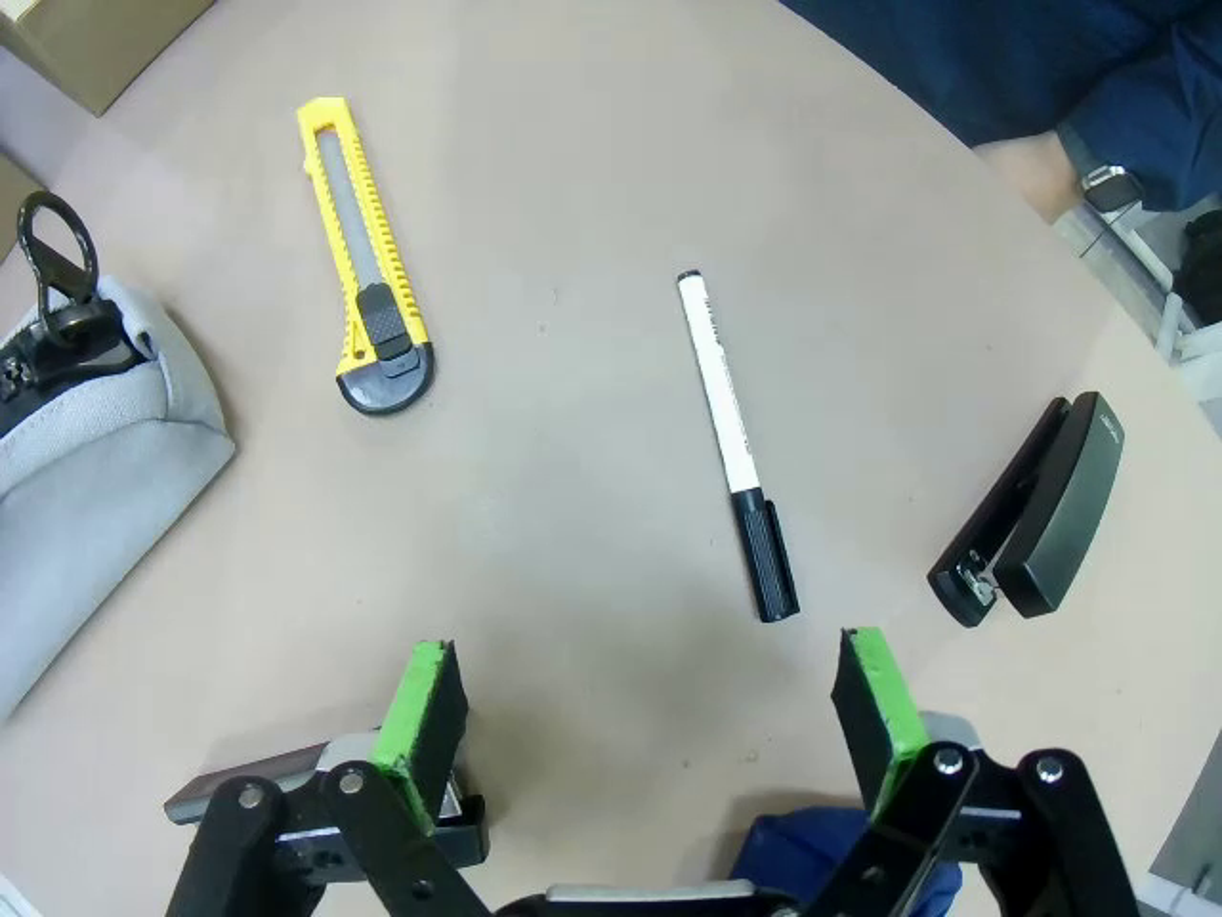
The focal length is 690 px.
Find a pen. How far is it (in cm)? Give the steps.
Position in the image: (757, 520)
Edge pixels: (695, 271), (781, 620)
Span in the image = √((781 - 695)² + (620 - 271)²) = 359 px
True span ≈ 14.1 cm
Depth = focal length × true span / span in the image = 690 × 14.1 / 359 = 27.1 cm
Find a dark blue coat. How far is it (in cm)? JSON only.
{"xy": [1121, 75], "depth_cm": 24.0}
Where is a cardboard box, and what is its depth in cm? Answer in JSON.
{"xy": [90, 46], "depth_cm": 20.6}
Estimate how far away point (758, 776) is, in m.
0.248
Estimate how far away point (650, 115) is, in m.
0.277
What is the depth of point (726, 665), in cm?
25.2
